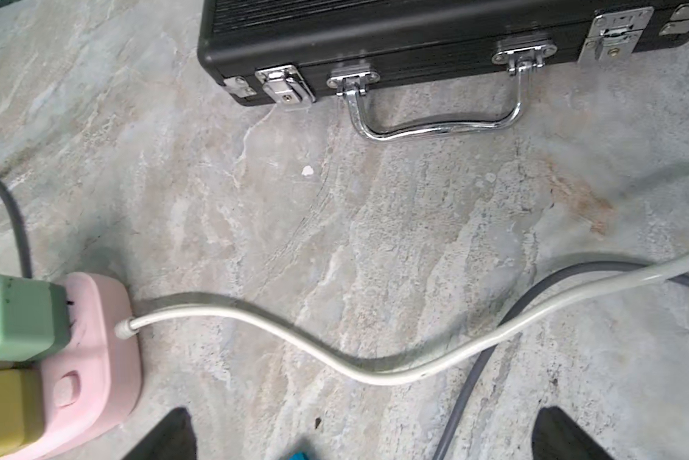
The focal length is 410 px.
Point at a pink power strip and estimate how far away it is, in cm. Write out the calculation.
Location: (91, 376)
Opposite edges: (39, 366), (134, 403)
Size in pixels = √((134 - 39)² + (403 - 366)²) = 102 px
True size ≈ 6.4 cm
Distance = focal length × true size / size in pixels = 410 × 6.4 / 102 = 25.7 cm
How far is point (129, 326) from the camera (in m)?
0.270
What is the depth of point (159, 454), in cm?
8.2
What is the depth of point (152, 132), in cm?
34.0
